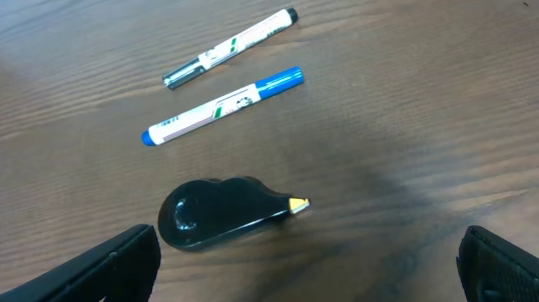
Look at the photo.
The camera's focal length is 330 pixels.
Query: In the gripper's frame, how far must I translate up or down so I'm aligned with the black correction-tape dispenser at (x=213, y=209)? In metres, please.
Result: down 0.064 metres
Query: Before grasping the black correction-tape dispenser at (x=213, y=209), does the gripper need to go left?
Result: yes
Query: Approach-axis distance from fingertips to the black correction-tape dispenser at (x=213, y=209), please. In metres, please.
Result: around 0.090 metres
